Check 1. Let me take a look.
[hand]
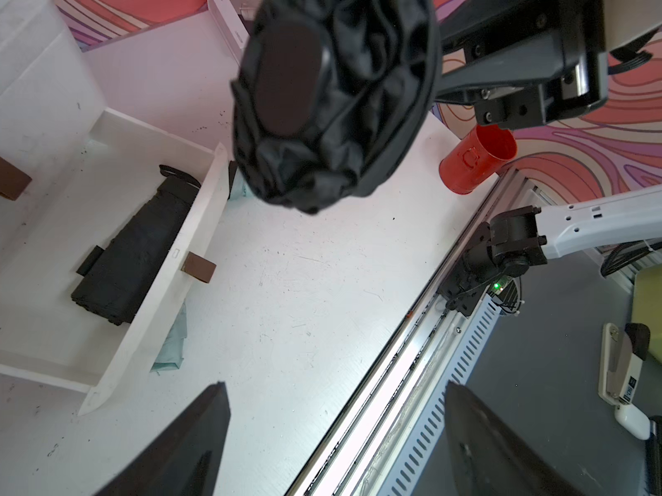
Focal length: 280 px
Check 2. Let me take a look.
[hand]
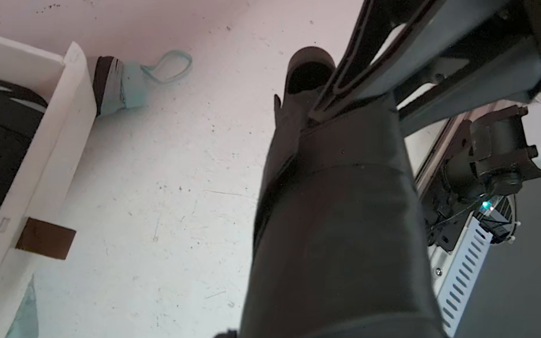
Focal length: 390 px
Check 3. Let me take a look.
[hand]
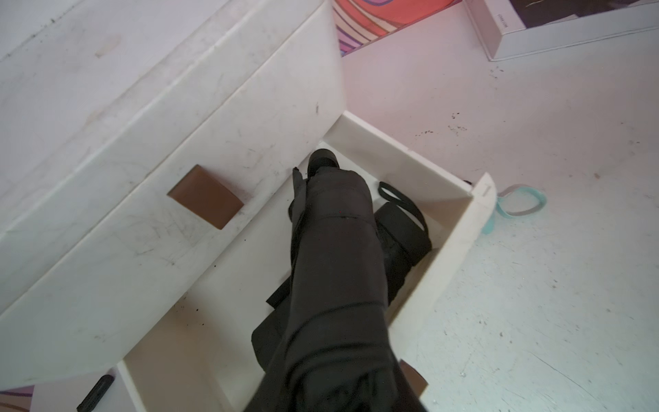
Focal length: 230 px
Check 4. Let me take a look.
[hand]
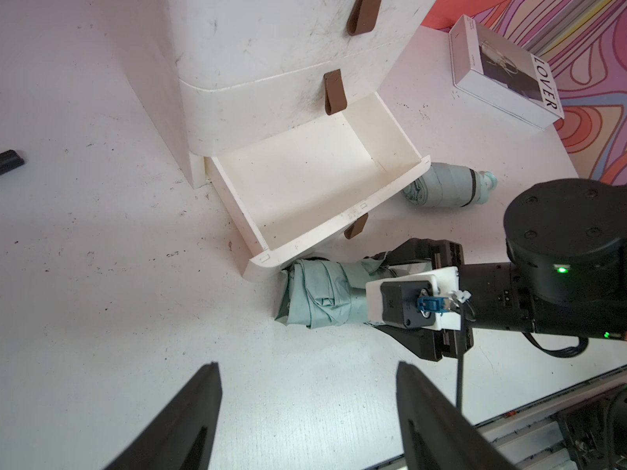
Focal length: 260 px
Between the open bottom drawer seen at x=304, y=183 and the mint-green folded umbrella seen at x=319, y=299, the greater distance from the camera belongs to the open bottom drawer.
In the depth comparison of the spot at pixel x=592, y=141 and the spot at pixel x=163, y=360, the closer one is the spot at pixel x=163, y=360.
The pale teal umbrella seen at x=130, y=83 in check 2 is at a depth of 446 mm.
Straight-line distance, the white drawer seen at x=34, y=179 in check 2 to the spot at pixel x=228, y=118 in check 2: 236 mm.
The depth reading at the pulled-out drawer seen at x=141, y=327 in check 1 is 244 mm.
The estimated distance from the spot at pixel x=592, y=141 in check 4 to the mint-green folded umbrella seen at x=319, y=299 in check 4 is 804 mm.
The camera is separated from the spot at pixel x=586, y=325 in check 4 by 199 mm.
